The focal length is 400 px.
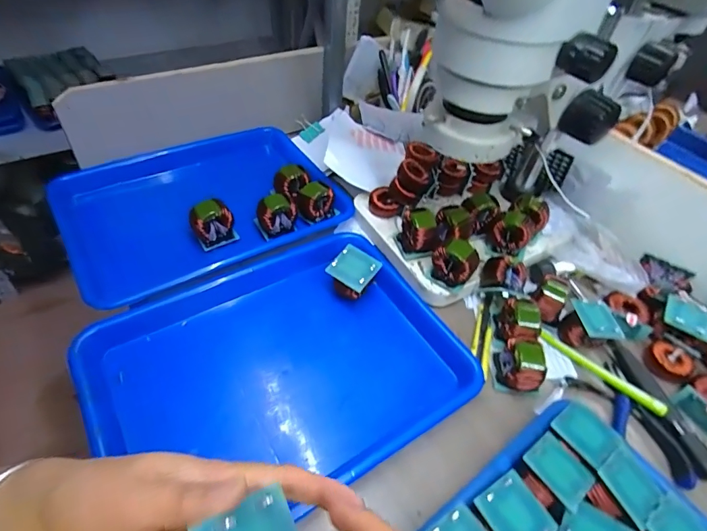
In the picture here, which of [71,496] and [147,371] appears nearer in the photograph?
[71,496]

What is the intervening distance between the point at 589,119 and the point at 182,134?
0.56 metres

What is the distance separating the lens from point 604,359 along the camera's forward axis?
458 millimetres

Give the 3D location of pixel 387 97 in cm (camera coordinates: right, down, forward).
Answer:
(5.4, -26.6, 64.8)

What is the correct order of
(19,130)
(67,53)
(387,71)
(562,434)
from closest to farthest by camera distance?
(562,434)
(387,71)
(19,130)
(67,53)

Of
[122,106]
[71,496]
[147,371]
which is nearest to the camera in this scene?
[71,496]

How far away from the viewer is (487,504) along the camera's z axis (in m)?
0.30

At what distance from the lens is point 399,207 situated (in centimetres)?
54.2

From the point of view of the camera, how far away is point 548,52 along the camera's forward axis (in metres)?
0.34

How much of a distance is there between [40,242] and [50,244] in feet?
0.09

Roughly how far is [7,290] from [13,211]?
0.25 metres

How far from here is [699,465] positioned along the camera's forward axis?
0.37 metres

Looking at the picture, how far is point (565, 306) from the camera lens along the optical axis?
460mm

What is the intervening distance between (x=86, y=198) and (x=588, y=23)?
60.8 cm

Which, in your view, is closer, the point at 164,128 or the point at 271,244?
the point at 271,244

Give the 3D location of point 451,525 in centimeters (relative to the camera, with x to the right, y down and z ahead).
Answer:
(7.1, 18.9, 29.2)

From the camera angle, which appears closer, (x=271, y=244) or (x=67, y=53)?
(x=271, y=244)

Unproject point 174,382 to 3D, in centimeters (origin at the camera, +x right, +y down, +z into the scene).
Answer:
(-18.0, 11.8, 40.5)

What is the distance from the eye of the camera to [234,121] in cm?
64.1

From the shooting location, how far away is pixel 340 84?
685 millimetres

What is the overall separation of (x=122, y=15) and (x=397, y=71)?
0.95 m

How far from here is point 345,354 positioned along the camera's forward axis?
1.436 ft

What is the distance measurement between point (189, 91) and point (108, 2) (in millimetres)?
765
